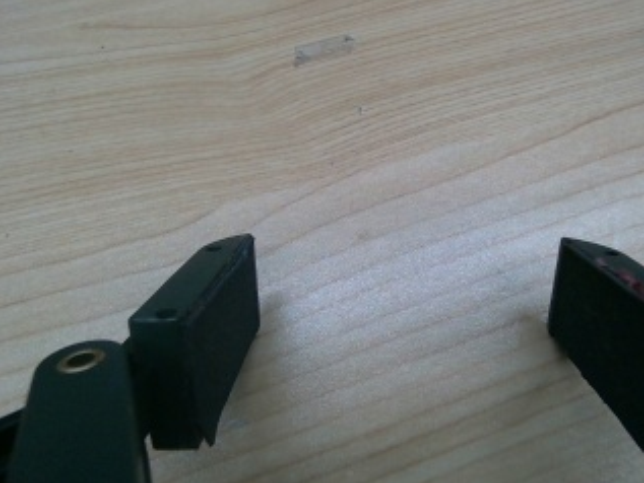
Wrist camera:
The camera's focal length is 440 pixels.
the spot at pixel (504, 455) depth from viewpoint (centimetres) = 9.3
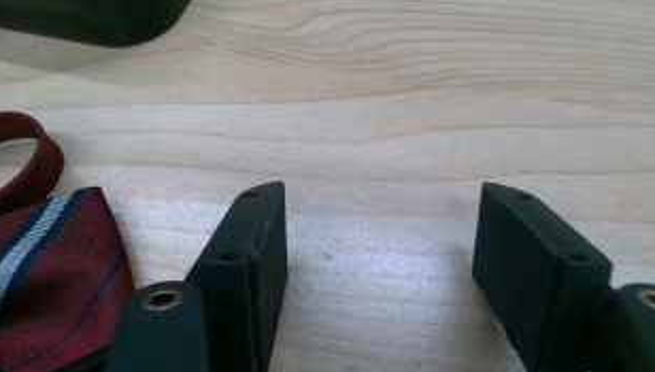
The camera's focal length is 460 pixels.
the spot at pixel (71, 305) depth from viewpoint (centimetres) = 9.8
